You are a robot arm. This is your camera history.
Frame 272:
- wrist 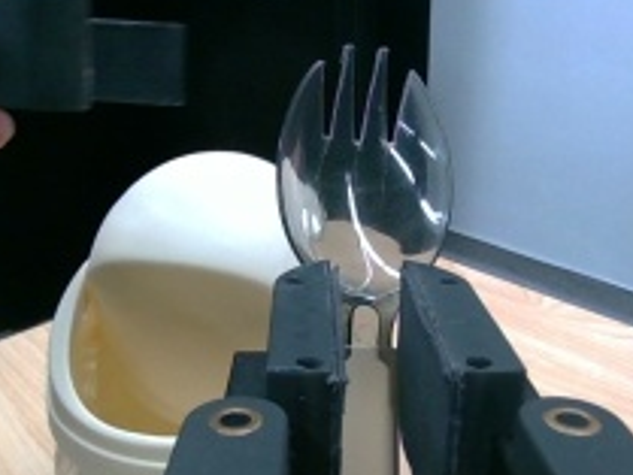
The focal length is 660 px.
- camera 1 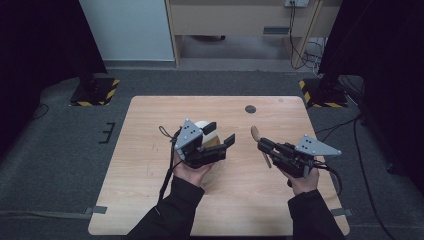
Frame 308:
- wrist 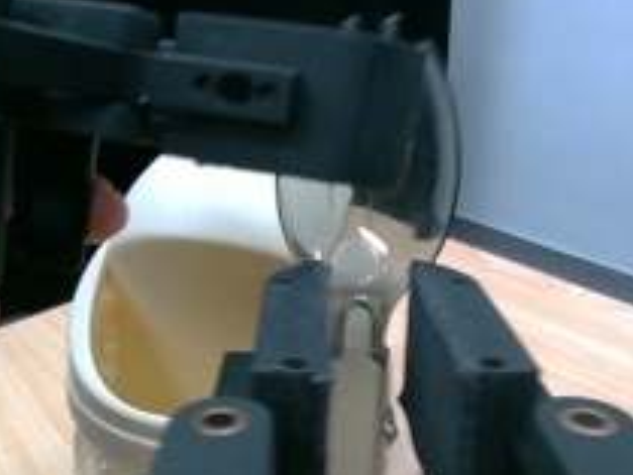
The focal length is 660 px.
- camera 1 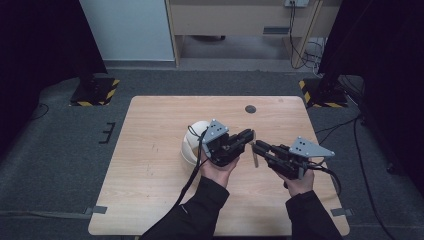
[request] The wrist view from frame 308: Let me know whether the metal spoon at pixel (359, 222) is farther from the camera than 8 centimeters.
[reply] yes
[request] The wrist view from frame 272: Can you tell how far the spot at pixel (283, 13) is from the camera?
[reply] 155.0 centimeters from the camera.
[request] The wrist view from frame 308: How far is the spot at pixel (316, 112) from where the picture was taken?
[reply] Depth: 8.6 centimeters.
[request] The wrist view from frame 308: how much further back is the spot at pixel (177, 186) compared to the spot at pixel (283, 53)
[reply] That's about 14.5 centimeters.
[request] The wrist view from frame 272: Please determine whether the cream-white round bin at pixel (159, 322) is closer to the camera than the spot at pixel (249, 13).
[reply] yes
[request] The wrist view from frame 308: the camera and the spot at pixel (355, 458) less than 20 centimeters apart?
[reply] yes
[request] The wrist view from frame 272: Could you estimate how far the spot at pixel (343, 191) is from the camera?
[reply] Around 10.9 centimeters.
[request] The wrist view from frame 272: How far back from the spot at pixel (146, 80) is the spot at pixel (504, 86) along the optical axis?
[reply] The gap is 156.6 centimeters.
